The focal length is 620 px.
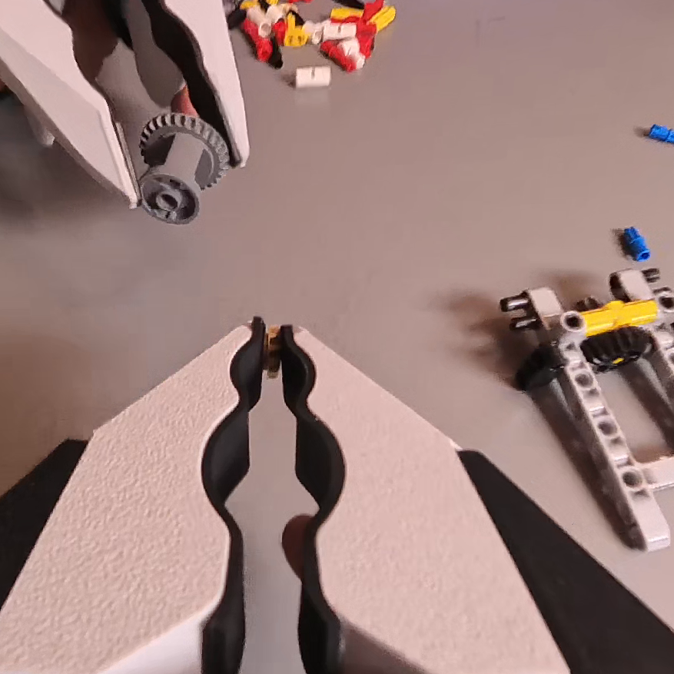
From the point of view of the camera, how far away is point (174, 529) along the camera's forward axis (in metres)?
0.077

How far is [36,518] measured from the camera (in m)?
0.077

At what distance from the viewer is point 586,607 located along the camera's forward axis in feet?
0.236

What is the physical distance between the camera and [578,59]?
33.2cm

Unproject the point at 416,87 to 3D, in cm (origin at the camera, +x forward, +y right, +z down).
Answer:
(31.3, 3.5, -11.8)

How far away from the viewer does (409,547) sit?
0.078 m

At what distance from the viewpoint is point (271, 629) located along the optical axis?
16.0cm

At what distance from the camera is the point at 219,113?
194 mm

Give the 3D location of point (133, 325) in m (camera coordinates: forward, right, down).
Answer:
(0.218, -0.075, -0.003)

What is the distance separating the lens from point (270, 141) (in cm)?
28.3

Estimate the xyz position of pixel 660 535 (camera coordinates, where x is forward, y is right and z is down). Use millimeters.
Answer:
(177, 87, 56)

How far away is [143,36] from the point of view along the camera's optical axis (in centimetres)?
22.5
